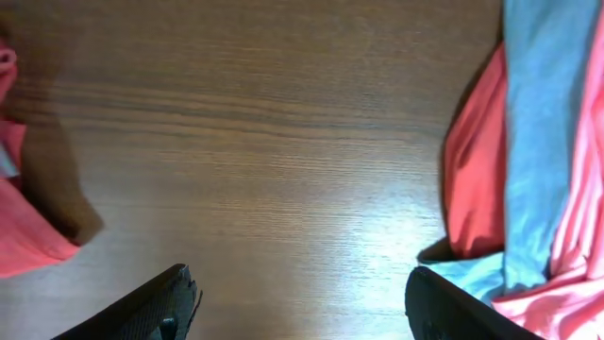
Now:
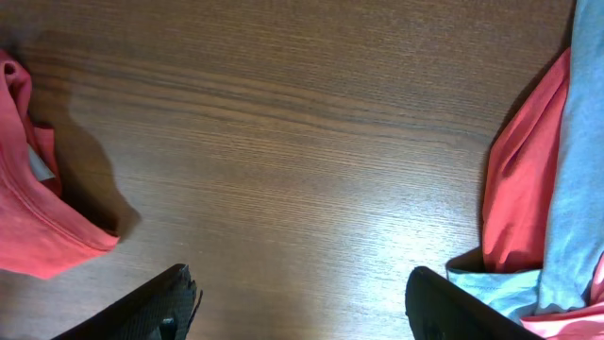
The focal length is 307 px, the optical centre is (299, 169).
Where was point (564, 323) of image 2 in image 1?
[530, 300]
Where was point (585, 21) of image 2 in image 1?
[513, 17]
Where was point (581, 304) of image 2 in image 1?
[543, 280]
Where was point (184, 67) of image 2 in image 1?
[137, 87]
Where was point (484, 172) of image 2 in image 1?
[442, 164]
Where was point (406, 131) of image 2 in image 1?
[363, 132]
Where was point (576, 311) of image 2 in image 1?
[539, 287]
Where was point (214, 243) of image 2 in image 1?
[187, 260]
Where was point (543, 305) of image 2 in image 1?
[509, 285]
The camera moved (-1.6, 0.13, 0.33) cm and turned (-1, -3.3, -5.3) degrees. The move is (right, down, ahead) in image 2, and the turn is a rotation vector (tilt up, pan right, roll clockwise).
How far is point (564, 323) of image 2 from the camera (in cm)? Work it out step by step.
Same point in image 1: (530, 300)
Lens distortion: small
Without the rotation = (530, 300) rotated by (1, 3.3, 5.3) degrees = (543, 322)
Disparity in x = 543 − 564 = -21 px
Pixels from centre = 543 − 299 = 244 px
Depth = (focal length × move right − pixels from centre × move ahead) ÷ disparity = (307 × (-1.6) − 244 × 0.33) ÷ (-21) = (-491.2 − 80.52) ÷ (-21) = -571.72 ÷ (-21) = 27.2 cm
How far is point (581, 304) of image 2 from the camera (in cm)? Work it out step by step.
Same point in image 1: (543, 280)
Lens distortion: small
Without the rotation = (543, 280) rotated by (1, 3.3, 5.3) degrees = (560, 303)
Disparity in x = 560 − 581 = -21 px
Pixels from centre = 560 − 299 = 261 px
Depth = (focal length × move right − pixels from centre × move ahead) ÷ disparity = (307 × (-1.6) − 261 × 0.33) ÷ (-21) = (-491.2 − 86.13) ÷ (-21) = -577.33 ÷ (-21) = 27.5 cm
